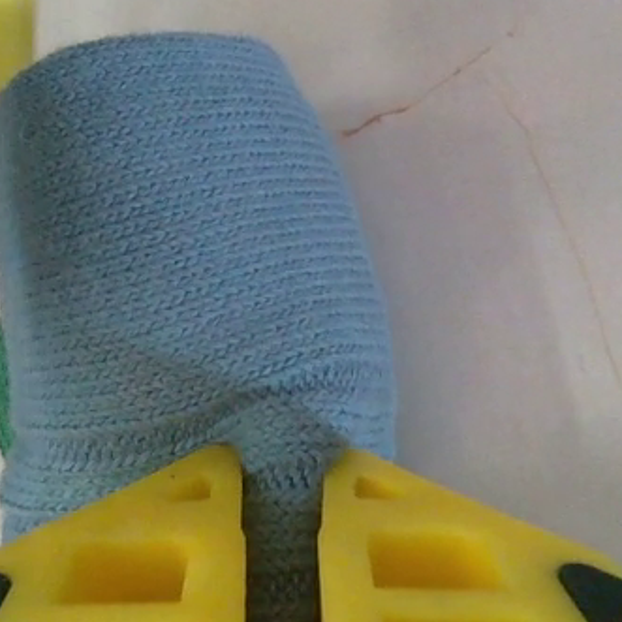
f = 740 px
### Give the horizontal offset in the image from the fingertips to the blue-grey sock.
Left 0.011 meters

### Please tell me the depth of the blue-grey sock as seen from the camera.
Around 0.086 meters

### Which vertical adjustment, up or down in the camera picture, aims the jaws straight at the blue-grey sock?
Up

